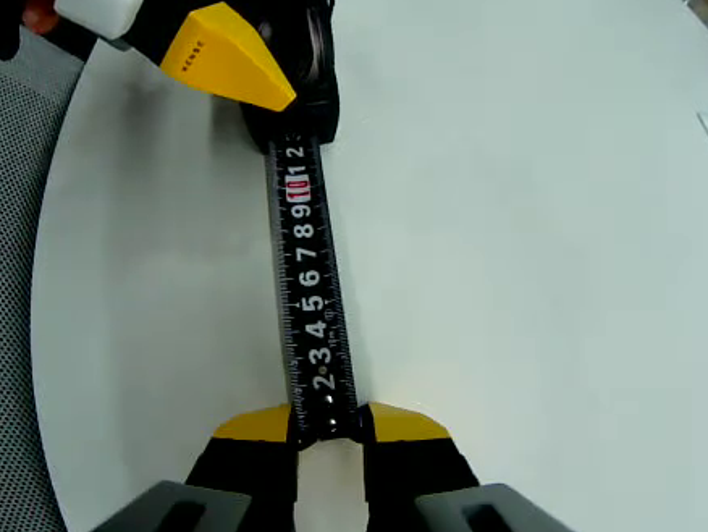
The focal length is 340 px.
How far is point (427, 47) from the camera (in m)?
0.189
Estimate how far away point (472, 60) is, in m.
0.184
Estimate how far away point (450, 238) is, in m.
0.147
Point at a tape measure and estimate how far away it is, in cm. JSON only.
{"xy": [317, 354], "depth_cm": 11.8}
